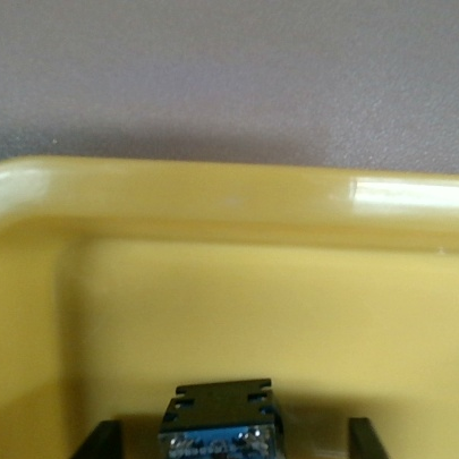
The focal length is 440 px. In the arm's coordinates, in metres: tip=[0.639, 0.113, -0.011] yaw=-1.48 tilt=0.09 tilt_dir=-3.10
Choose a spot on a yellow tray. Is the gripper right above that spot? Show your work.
Yellow tray: pixel (447, 308)
Going straight down, the gripper lands at: (235, 433)
Error right in the picture ≈ 0.072 m
Error up in the picture ≈ 0.051 m
Picture right, in the arm's axes = (cos(yaw), sin(yaw)) = (cos(-1.48), sin(-1.48)) = (0.091, -0.996)
Picture up, in the arm's axes = (-sin(yaw), cos(yaw)) = (0.996, 0.091)
Move = error right · picture right + error up · picture up = 0.072 · (0.091, -0.996) + 0.051 · (0.996, 0.091) = (0.057, -0.067) m
New position = tip + move = (0.639, 0.113) + (0.057, -0.067) = (0.696, 0.046) m
Length of the move = √(0.057² + (-0.067)²) = 0.088 m
Lined up (within 0.02 m)? 0.088 ≥ 0.02, so no
